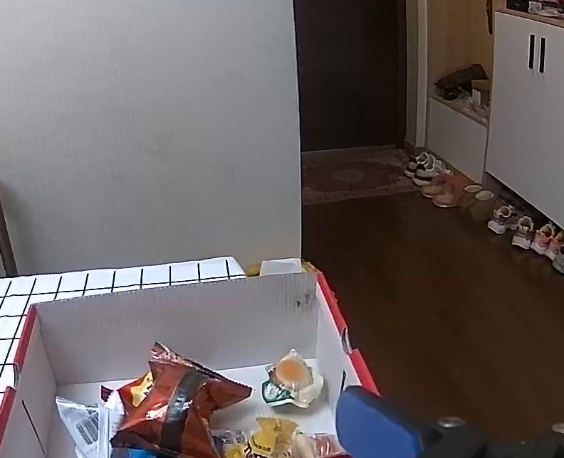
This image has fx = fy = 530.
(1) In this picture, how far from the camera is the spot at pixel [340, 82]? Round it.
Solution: The distance between the lens and the spot at pixel [340, 82] is 3.0 m.
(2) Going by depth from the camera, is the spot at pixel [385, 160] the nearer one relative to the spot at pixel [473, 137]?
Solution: no
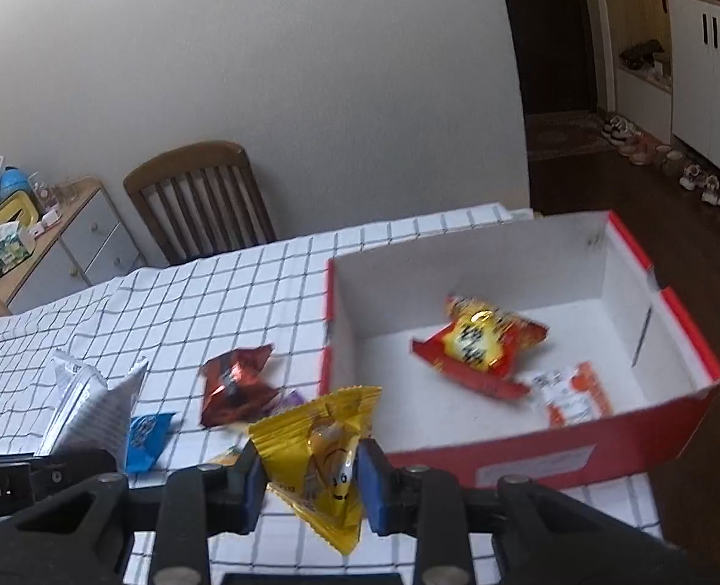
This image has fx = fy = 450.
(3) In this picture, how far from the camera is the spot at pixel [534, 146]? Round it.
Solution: The distance between the lens and the spot at pixel [534, 146] is 2.4 m.
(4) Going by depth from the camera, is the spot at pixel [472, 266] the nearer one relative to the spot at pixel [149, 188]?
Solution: yes
